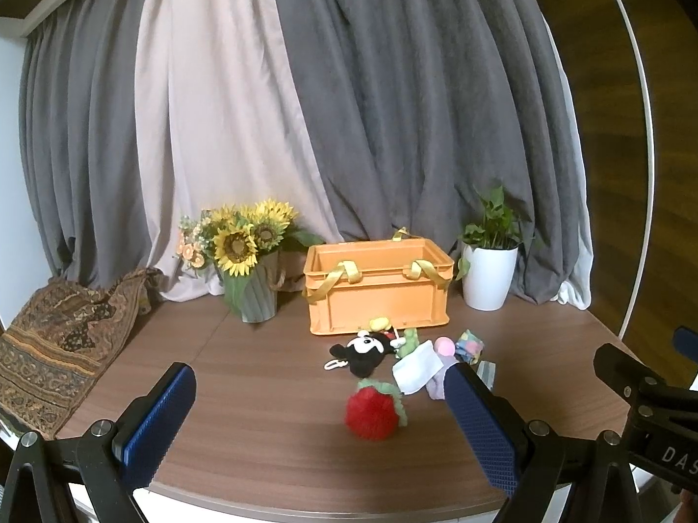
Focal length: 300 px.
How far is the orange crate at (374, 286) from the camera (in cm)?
58.0
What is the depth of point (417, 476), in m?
0.295
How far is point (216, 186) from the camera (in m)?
0.693
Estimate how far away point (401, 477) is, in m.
0.298
